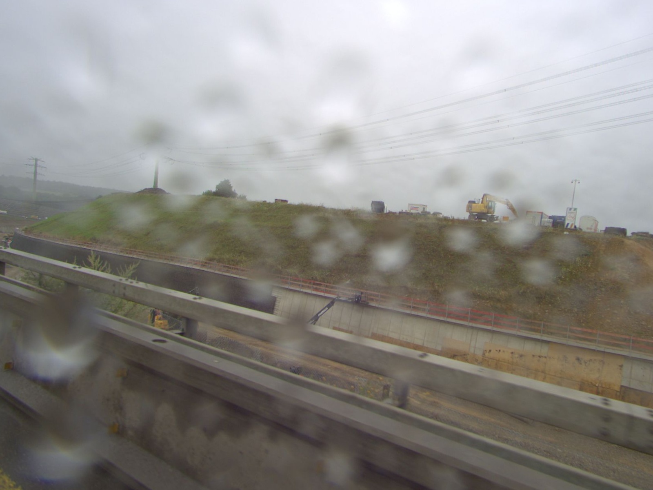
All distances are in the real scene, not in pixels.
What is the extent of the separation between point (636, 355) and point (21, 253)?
35514mm

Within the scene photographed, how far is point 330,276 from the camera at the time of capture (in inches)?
1973

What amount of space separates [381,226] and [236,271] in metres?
22.4

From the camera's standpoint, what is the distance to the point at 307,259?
183 feet

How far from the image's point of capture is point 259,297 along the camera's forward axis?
51.8 meters

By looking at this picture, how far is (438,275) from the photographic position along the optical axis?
4437cm

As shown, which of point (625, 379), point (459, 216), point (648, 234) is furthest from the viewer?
point (459, 216)

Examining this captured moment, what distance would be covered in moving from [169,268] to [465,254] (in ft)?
151

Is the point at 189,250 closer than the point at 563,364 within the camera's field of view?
No

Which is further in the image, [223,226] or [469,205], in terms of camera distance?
[223,226]

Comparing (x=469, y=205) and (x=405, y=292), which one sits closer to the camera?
(x=405, y=292)

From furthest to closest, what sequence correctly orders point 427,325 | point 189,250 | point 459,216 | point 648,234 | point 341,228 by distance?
point 189,250
point 341,228
point 459,216
point 648,234
point 427,325

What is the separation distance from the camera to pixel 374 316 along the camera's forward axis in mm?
41406

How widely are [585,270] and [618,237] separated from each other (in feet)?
23.2

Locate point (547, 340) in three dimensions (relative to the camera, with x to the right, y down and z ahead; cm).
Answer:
(1805, 751, 3181)

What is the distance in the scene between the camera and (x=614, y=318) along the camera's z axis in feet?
107

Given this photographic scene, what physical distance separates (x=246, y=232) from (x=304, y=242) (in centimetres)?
1500

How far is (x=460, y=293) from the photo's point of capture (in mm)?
40582

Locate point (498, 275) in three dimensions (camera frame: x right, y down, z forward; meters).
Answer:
(18.28, 3.04, 41.70)

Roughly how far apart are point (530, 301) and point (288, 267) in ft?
101

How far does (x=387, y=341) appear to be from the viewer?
40.0m

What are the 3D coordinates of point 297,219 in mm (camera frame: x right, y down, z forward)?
(-4922, -4158, 69444)

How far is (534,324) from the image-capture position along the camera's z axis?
34801 mm
